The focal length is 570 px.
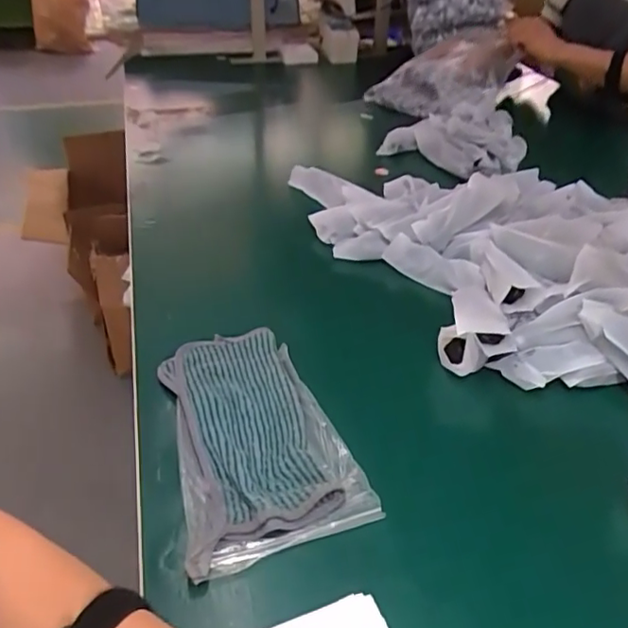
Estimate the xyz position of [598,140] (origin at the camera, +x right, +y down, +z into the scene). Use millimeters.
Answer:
(576, -352, 1158)

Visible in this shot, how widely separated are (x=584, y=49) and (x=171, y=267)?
35.81 inches

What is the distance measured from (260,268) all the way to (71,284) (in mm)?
1540

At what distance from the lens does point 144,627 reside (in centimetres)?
30.7

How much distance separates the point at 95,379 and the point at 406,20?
66.28 inches

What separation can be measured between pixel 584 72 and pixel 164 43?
947mm

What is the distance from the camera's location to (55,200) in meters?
1.561

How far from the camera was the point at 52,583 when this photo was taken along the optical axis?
31.6cm

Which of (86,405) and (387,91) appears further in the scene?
(86,405)

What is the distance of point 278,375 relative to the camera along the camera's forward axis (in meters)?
0.552

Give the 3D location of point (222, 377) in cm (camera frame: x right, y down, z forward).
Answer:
(-8.8, 6.1, 55.0)

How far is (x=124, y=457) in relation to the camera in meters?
2.373

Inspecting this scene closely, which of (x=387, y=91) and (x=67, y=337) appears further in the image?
(x=67, y=337)

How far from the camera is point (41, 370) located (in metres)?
2.397

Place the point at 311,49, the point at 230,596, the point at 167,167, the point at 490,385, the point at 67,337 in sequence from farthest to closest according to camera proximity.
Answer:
the point at 67,337, the point at 311,49, the point at 167,167, the point at 490,385, the point at 230,596

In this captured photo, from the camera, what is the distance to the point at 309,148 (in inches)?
54.30

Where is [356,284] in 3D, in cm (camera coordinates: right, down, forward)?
(5.3, -3.8, 72.5)

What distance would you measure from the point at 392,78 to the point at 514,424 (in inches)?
33.83

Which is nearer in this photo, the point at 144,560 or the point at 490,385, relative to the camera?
the point at 144,560

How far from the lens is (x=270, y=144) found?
134.2 cm

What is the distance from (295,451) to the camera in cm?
48.2

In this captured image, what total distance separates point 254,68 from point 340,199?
2.339ft

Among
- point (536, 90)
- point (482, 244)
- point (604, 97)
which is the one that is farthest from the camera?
point (536, 90)
